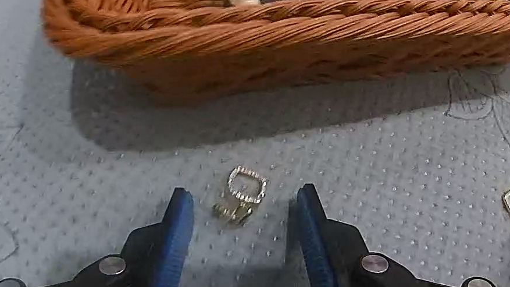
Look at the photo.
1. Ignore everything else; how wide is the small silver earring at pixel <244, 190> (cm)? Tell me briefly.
1.4 centimeters wide.
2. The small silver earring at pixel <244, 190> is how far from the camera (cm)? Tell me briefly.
Estimated at 13.0 centimeters.
